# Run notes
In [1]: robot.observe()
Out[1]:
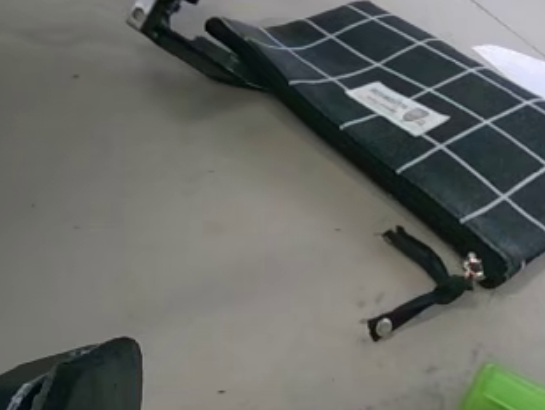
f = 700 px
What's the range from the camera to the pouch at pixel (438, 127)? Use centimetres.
Around 32.6 centimeters

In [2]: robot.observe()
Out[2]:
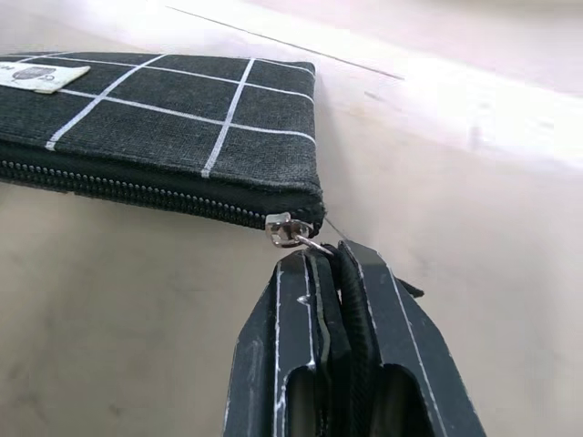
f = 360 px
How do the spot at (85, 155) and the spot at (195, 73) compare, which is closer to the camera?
The spot at (85, 155)

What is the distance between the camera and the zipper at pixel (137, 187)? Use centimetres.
Around 10.1 centimeters

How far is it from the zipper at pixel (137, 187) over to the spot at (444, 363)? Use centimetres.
Around 8.7 centimeters

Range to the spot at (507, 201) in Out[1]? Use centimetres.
Around 28.6 centimeters

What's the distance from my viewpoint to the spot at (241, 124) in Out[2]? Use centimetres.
Around 12.6 centimeters

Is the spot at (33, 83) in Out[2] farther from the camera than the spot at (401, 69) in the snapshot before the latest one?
No

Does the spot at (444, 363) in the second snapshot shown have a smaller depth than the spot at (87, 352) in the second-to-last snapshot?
Yes

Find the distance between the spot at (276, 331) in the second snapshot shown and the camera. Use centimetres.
Around 6.1 centimeters

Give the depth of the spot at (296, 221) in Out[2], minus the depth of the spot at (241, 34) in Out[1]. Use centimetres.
-27.6 centimeters

